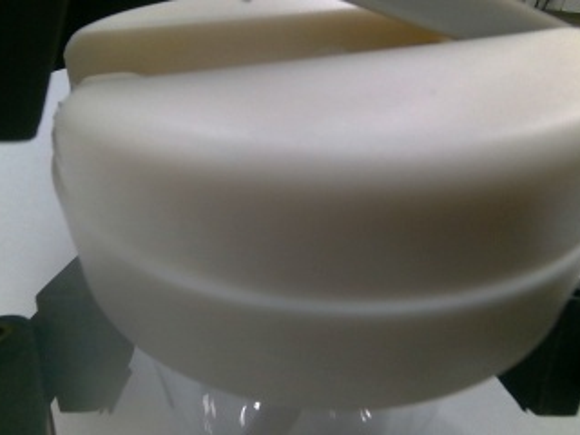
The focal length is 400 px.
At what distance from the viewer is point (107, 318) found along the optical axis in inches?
2.63

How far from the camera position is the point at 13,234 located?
19.0 centimetres

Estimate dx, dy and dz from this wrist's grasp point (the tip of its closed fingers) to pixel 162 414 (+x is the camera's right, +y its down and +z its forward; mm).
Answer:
(-42, 57, 12)

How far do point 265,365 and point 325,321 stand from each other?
0.01 m

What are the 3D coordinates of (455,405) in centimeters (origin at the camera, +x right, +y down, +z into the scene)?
(5.5, 6.3, 13.6)

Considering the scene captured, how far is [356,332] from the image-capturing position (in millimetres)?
54

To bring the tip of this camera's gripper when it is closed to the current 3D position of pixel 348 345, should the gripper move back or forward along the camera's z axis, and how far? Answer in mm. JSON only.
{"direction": "back", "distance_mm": 59}

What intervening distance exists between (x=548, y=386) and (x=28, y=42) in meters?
0.10

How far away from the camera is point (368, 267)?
0.05 metres

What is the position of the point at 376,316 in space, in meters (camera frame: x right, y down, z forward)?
(0.011, 0.013, 0.054)

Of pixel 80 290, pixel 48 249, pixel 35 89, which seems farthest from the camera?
pixel 48 249

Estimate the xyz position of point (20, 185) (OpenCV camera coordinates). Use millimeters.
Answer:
(-161, -19, 224)

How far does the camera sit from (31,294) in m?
0.16

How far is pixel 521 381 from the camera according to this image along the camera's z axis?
0.265ft

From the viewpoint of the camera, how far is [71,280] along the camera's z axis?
0.07 meters

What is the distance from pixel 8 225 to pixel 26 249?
0.084 ft

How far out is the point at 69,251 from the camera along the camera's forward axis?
0.600 ft

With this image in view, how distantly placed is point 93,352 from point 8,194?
0.657ft

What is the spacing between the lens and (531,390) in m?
0.08

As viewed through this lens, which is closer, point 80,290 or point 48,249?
point 80,290

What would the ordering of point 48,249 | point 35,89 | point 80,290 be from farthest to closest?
point 48,249
point 80,290
point 35,89

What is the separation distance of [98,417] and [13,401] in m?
0.09

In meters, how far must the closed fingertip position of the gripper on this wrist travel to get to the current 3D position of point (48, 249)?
0.14

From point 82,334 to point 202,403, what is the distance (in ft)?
0.19

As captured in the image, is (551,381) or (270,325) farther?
(551,381)

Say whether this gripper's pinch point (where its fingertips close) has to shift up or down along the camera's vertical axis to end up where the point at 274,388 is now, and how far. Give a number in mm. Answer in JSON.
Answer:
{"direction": "down", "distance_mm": 18}
